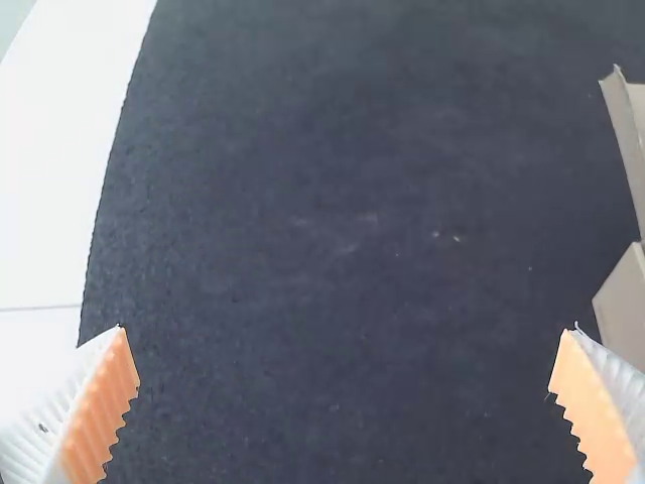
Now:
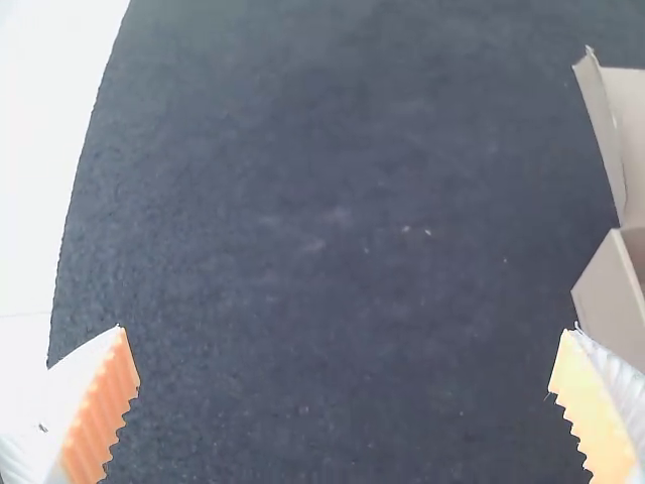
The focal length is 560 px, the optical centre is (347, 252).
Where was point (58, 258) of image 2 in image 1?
[89, 252]
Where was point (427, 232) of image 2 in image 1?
[456, 238]
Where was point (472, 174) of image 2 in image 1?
[497, 183]
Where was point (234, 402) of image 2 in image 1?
[265, 399]
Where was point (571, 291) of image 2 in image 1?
[592, 301]
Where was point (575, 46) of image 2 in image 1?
[599, 58]
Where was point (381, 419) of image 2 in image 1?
[406, 418]
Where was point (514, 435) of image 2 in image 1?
[530, 436]
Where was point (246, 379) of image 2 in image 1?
[277, 377]
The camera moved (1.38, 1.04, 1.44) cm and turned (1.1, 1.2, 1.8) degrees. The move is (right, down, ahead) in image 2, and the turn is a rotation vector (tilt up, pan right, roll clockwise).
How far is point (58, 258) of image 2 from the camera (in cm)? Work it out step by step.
In image 1: (89, 252)
Lens distortion: too large to triangulate
Estimated depth: about 41.2 cm
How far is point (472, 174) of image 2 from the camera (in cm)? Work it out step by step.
In image 1: (497, 183)
Lens distortion: too large to triangulate
Estimated depth: about 44.9 cm
